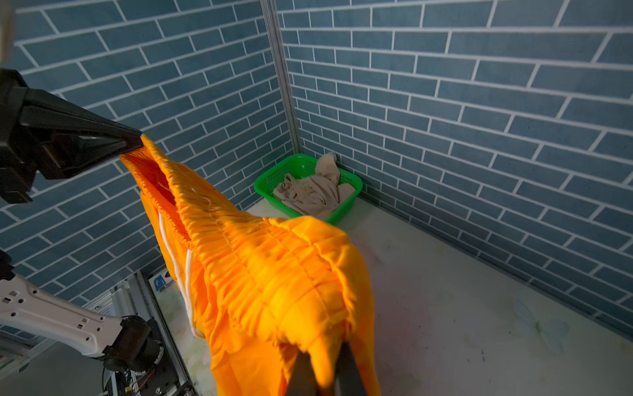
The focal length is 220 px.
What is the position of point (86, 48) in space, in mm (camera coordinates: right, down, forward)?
(-511, -321, 486)

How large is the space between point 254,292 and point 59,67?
0.71 meters

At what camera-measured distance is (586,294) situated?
51.4cm

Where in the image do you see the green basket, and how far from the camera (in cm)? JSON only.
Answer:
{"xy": [274, 172], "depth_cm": 88.6}

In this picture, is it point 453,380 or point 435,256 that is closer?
point 453,380

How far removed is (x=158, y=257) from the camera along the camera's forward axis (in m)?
0.78

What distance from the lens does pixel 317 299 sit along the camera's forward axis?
81mm

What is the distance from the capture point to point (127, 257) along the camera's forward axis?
2.320ft

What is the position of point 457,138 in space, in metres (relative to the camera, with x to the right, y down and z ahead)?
(0.321, -0.149, 0.527)

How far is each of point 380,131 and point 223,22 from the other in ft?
1.78

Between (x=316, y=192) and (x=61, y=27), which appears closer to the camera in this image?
(x=61, y=27)

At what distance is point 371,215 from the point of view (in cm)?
81.4

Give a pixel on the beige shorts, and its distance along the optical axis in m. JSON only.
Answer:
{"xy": [312, 191], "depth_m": 0.826}

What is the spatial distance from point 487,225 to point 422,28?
0.47m

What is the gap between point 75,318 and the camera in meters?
0.40

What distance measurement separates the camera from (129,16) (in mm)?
511

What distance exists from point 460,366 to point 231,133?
0.90m

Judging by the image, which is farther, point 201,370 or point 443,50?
point 201,370

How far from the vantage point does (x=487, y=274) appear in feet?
2.02
